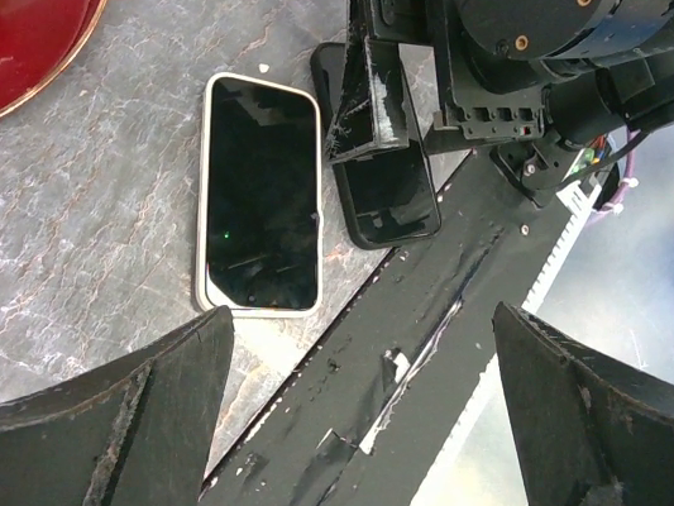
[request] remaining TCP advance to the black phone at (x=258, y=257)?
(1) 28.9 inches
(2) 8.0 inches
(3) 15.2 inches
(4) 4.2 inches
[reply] (4)
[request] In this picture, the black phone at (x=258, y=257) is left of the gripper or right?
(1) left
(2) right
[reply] (1)
